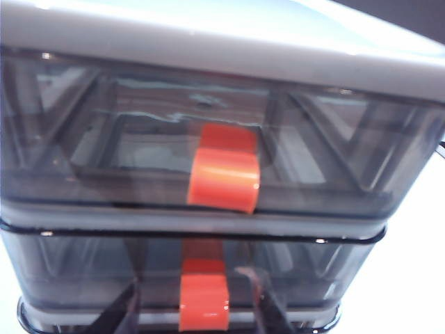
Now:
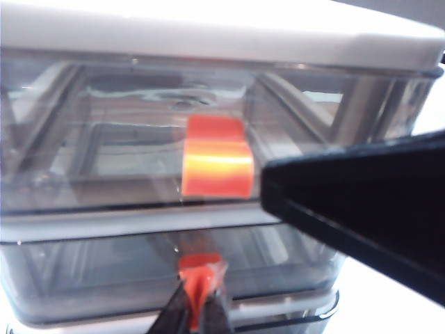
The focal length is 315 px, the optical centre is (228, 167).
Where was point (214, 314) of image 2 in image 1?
moved
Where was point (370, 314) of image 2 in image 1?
[375, 310]
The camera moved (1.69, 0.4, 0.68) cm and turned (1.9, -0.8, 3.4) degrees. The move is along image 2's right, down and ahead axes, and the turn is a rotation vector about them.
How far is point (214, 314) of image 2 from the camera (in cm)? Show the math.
Same point in image 1: it moved, so can't triangulate
Depth: about 8.1 cm
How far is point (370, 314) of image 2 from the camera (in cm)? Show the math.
Same point in image 1: (375, 310)
Lens distortion: small
With the camera's turn undone = (375, 310) rotated by (-1.9, 0.8, -3.4) degrees = (391, 314)
Shift in x = 391 - 370 = 21 px
Pixels from centre = 391 - 228 = 163 px
Depth = (focal length * move right - pixels from centre * move ahead) / shift = (315 * 1.69 - 163 * 0.68) / 21 = (532.35 - 110.84) / 21 = 421.51 / 21 = 20.1 cm
